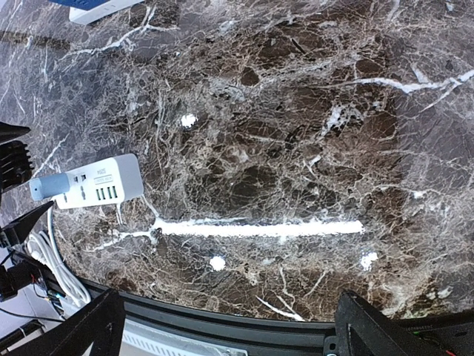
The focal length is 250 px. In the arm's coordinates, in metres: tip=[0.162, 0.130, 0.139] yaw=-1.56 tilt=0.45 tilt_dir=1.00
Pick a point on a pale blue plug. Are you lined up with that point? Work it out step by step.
Pale blue plug: at (49, 185)
Spot straight below the gripper: (288, 210)
Offset right in the picture ≈ -0.269 m
Offset up in the picture ≈ 0.012 m
Picture right, in the arm's axes = (cos(yaw), sin(yaw)) = (cos(-1.56), sin(-1.56)) = (0.011, -1.000)
Picture up, in the arm's axes = (-sin(yaw), cos(yaw)) = (1.000, 0.011)
Move = offset right × picture right + offset up × picture up = -0.269 × (0.011, -1.000) + 0.012 × (1.000, 0.011) = (0.009, 0.269) m
Goal = tip + move = (0.162, 0.130) + (0.009, 0.269) = (0.171, 0.399) m
Length of the move = √(0.009² + 0.269²) = 0.269 m
Lined up (within 0.02 m)? 0.269 ≥ 0.02, so no
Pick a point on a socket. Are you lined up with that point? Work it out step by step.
Socket: at (111, 181)
Spot straight below the gripper: (288, 210)
Offset right in the picture ≈ -0.177 m
Offset up in the picture ≈ 0.019 m
Picture right, in the arm's axes = (cos(yaw), sin(yaw)) = (cos(-1.56), sin(-1.56)) = (0.011, -1.000)
Picture up, in the arm's axes = (-sin(yaw), cos(yaw)) = (1.000, 0.011)
Move = offset right × picture right + offset up × picture up = -0.177 × (0.011, -1.000) + 0.019 × (1.000, 0.011) = (0.017, 0.177) m
Goal = tip + move = (0.162, 0.130) + (0.017, 0.177) = (0.179, 0.307) m
Length of the move = √(0.017² + 0.177²) = 0.178 m
Lined up (within 0.02 m)? 0.178 ≥ 0.02, so no
